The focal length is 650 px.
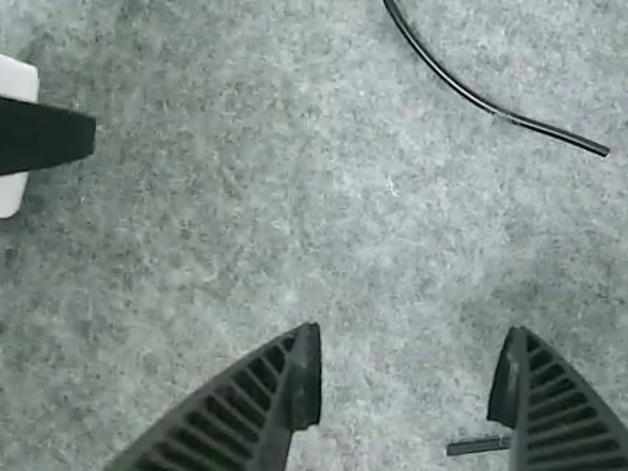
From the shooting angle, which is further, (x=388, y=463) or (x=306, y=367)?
(x=388, y=463)

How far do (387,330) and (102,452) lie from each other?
9.8cm

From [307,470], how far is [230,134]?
0.113m

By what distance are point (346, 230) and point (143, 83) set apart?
0.086 meters

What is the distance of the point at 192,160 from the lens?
22.6cm

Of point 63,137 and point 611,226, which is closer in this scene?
point 63,137

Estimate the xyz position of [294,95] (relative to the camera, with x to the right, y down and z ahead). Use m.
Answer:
(-0.007, -0.048, 0.227)

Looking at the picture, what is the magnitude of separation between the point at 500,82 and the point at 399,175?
0.048 meters

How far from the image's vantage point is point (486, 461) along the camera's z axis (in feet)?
0.674

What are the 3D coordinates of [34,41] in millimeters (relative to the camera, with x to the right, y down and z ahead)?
(-95, -66, 237)

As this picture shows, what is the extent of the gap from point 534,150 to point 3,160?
15.8 centimetres

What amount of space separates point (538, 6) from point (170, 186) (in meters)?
0.142

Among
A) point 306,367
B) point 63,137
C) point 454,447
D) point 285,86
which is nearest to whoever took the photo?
point 306,367

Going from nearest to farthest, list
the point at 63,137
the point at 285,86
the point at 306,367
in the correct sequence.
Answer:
the point at 306,367 < the point at 63,137 < the point at 285,86

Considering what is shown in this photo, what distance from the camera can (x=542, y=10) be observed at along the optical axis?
0.736 ft

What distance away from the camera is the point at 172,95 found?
230 millimetres

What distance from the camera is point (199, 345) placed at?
21.8 centimetres

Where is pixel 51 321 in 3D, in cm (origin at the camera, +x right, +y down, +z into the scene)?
(-8.5, 2.8, 22.3)

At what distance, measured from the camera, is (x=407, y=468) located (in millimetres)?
207

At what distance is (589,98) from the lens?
0.718 ft

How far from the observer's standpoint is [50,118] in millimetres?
176

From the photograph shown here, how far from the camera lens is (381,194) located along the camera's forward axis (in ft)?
0.720

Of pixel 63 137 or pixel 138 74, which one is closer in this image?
pixel 63 137
